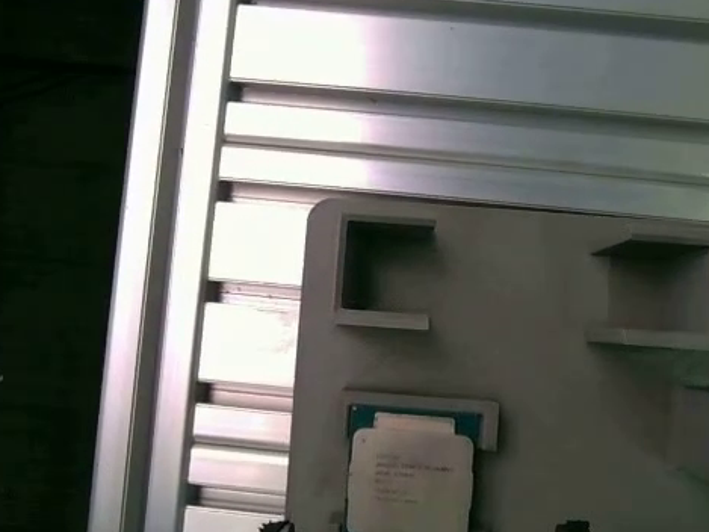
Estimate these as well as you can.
Q1. Distance from camera: which is greater, the point at (274, 470) or the point at (37, 209)?
A1. The point at (37, 209).

Q2. How long would a straight line from the point at (37, 209) to the point at (366, 354) be? In cm, please.
A2. Around 108.3 cm.

Q3. If I'm looking through this camera, how far away is the point at (637, 153)? In cm, please.
A3. Around 23.0 cm.

Q4. Depth of the point at (198, 120) from the viewer? In cm, please.
A4. Around 24.4 cm.

Q5. How far from the camera would you say the point at (366, 354) is? In cm, please.
A5. Around 22.4 cm.

Q6. Which of the point at (189, 482) and the point at (59, 290) is at the front, depth-wise?
A6. The point at (189, 482).

Q7. how far between the point at (198, 120) and the point at (637, 153)
In cm, please.
A7. Around 17.3 cm.

